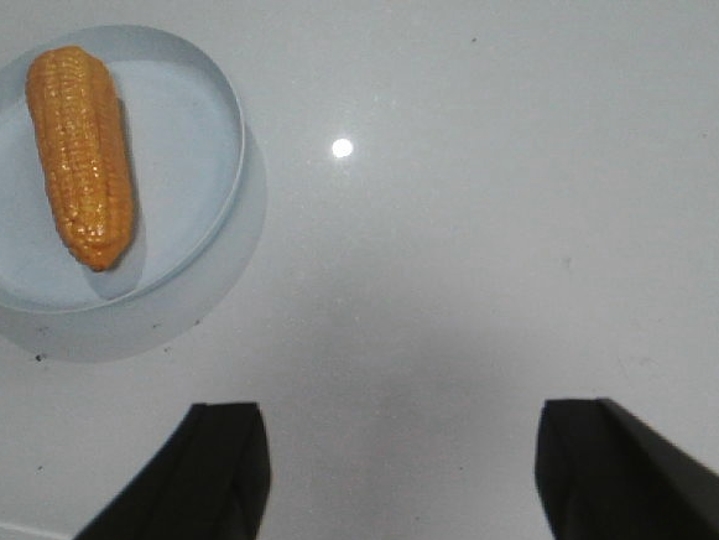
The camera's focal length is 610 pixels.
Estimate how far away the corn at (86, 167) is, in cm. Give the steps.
Real size ~ 12.8 cm
Edges: (62, 49), (108, 268)
Apparent size = sqrt((108 - 62)**2 + (268 - 49)**2) = 224 px
Depth = focal length * real size / apparent size = 610 * 12.8 / 224 = 34.9 cm
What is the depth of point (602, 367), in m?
0.305
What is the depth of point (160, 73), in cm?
38.5
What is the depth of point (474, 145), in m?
0.350
